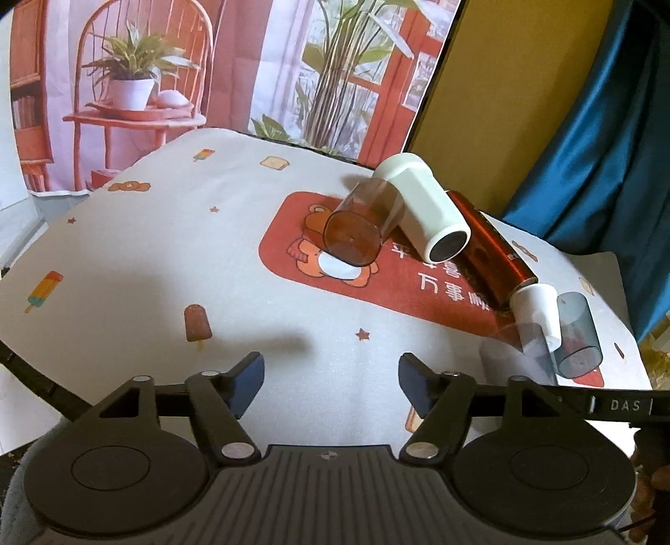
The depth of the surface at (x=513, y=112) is 48 cm.
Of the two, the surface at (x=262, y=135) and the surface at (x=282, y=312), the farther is the surface at (x=262, y=135).
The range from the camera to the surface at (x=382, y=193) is 34 cm.
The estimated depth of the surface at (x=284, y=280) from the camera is 29 cm.
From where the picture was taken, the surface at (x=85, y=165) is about 66 cm away.
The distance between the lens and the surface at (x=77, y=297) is 21 cm.
